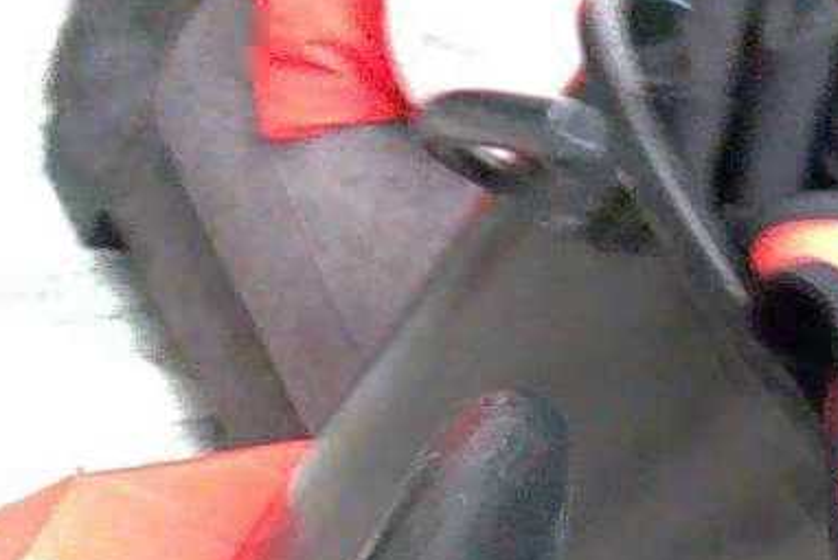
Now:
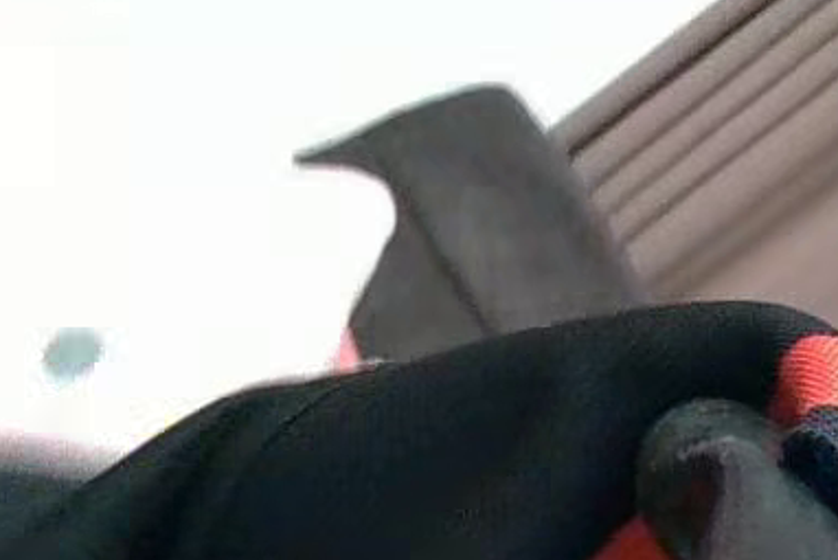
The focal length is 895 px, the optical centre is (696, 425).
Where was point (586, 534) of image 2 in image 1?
moved
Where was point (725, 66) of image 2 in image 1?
out of view
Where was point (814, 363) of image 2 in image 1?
moved
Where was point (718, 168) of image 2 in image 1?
out of view
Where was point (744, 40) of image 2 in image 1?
out of view
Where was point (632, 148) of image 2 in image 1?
out of view
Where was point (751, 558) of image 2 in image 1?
on the gripper
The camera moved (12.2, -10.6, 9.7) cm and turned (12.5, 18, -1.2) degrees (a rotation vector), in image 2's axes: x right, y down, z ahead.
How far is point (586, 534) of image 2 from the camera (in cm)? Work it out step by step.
Match in image 1: it moved, so can't triangulate
Depth ≈ 10.9 cm
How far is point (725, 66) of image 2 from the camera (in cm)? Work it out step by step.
Match in image 1: out of view, so can't triangulate
Depth ≈ 113.1 cm
